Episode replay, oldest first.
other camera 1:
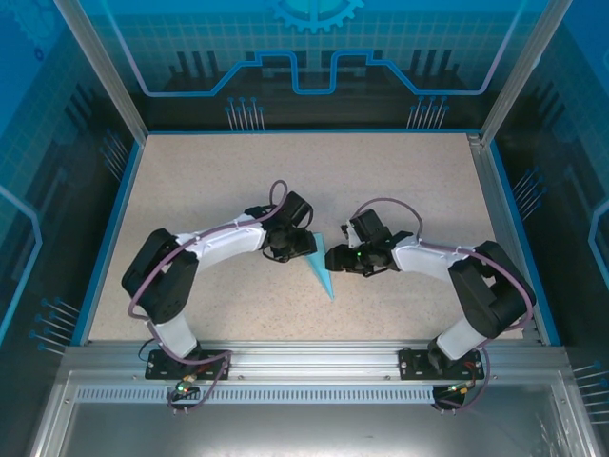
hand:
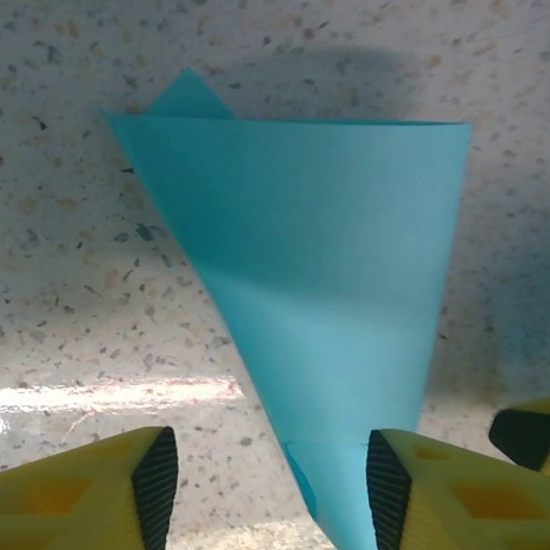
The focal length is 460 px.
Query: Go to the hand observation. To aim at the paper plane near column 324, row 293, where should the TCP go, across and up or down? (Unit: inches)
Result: right: 0.6 / up: 0.3
